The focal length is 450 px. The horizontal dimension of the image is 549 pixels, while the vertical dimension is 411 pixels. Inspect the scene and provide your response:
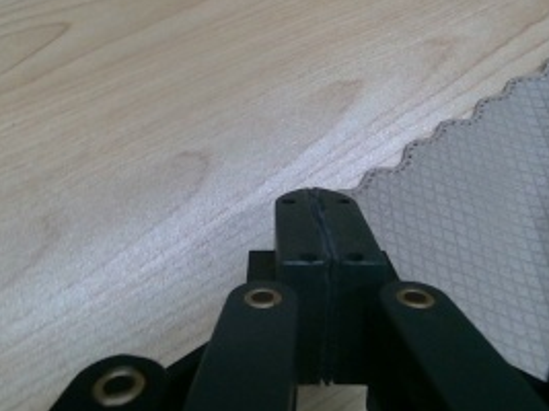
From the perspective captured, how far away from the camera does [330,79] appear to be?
13.5cm

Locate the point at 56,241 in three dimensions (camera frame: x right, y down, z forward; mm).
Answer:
(-56, 9, 113)

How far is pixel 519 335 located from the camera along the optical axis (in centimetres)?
10.8

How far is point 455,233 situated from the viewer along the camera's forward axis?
0.118 metres

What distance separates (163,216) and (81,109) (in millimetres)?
42

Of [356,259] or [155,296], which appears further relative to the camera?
[155,296]

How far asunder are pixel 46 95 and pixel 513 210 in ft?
0.445

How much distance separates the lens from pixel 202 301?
0.109 metres

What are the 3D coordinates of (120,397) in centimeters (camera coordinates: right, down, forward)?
(-2.0, 2.5, 5.7)

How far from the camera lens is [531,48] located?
14.3 centimetres

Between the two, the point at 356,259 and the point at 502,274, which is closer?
the point at 356,259

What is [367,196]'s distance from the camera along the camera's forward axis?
0.396ft

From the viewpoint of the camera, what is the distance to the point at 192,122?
0.127 meters

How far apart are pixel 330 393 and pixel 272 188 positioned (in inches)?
2.14

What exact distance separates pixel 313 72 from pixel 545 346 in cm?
9.5

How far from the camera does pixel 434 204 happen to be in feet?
0.396

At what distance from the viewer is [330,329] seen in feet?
0.264

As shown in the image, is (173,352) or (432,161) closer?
(173,352)

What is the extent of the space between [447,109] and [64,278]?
0.115 metres

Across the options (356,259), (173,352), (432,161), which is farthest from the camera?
(432,161)

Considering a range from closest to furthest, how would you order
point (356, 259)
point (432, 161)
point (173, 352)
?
1. point (356, 259)
2. point (173, 352)
3. point (432, 161)

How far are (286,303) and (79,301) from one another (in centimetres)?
6.1

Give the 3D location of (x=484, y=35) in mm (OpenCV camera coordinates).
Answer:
(68, -55, 144)
